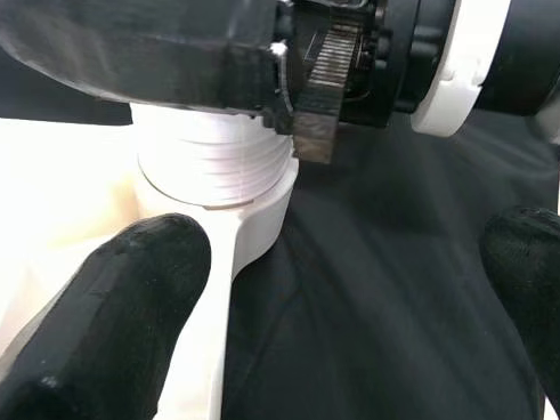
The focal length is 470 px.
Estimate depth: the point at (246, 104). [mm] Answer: 83 mm.
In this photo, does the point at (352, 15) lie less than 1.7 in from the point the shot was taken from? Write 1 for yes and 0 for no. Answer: 0
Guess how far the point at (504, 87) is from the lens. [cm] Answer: 9.6 cm.
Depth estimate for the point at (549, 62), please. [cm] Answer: 9.2 cm.
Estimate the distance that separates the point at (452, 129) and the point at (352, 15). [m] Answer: 0.033 m.
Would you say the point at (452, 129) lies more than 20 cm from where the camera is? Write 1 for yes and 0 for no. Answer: 0
